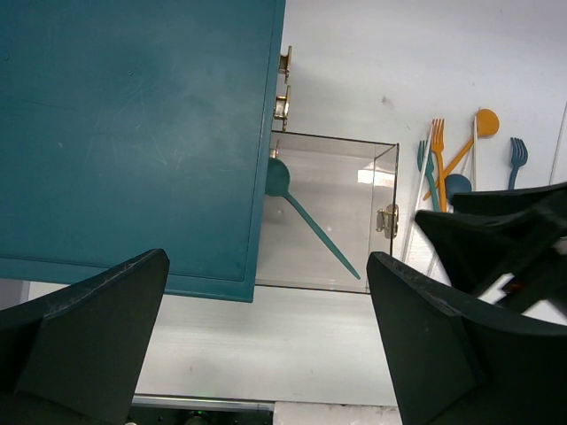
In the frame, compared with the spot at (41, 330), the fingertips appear higher.
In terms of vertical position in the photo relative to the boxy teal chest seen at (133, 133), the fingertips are further down.
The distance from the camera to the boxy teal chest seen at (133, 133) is 0.26 m.
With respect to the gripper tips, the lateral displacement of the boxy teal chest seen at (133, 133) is 0.11 m to the left.
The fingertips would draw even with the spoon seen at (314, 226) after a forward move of 0.22 m.
